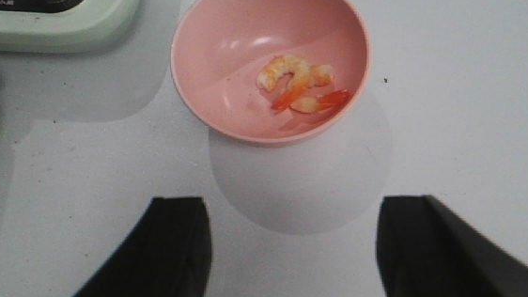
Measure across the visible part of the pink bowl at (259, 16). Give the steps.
Actual size ≈ 13.2 cm
Edges: (171, 58), (368, 58)
Size in pixels = 368 − 171 = 197 px
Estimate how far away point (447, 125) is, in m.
0.35
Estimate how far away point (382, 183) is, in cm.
33.2
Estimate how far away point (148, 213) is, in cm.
10.3
